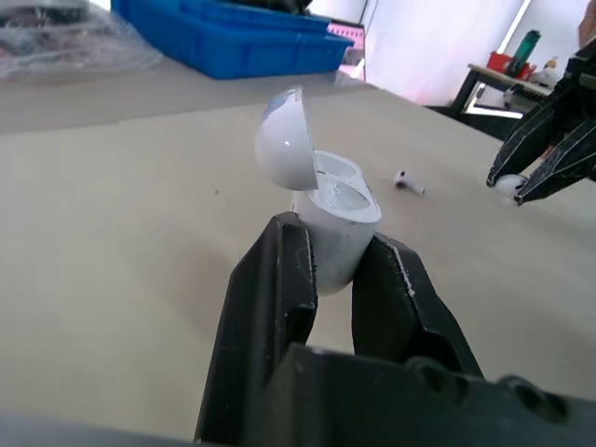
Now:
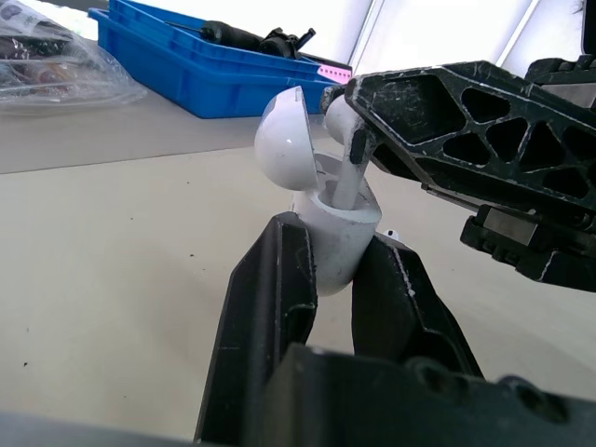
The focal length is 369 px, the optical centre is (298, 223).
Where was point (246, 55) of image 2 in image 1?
[255, 13]
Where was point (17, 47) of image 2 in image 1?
[40, 16]
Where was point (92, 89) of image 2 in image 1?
[111, 54]
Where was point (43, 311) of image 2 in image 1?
[92, 239]
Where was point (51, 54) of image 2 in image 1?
[71, 22]
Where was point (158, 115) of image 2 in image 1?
[174, 78]
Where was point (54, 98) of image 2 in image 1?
[78, 63]
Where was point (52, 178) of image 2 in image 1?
[85, 135]
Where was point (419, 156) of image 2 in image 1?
moved
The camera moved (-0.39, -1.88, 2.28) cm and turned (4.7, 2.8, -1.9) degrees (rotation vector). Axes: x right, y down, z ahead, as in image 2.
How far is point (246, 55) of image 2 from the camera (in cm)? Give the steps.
In image 1: (255, 13)
Lens distortion: small
Corrected for the turn = (255, 13) rotated by (-4.7, -2.8, 1.9) degrees = (245, 49)
Disparity in y = 49 - 55 = -6 px, too small to triangulate
Depth by eye ≈ 43.4 cm
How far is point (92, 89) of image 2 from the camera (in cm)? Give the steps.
In image 1: (111, 54)
Lens distortion: small
Corrected for the turn = (111, 54) rotated by (-4.7, -2.8, 1.9) degrees = (100, 79)
Disparity in y = 79 - 89 = -10 px
Pixels from centre = 79 - 223 = -144 px
Depth = (focal length × move down - pixels from centre × move ahead) / disparity = (369 × (-1.88) - (-144) × 2.28) / (-10) = (-693.72 - (-328.32)) / (-10) = -365.4 / (-10) = 36.5 cm
